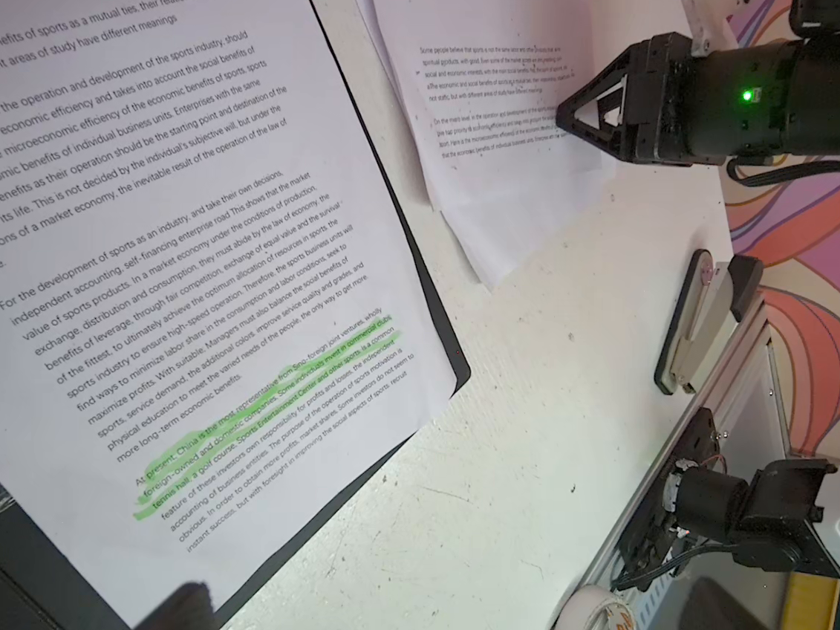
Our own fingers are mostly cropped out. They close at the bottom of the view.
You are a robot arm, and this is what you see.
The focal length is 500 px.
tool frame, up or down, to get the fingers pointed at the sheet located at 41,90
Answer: Move the gripper up.
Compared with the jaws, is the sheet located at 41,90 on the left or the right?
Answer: Hmm, left.
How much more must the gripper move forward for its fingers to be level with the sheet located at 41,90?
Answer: It's 149 millimeters.
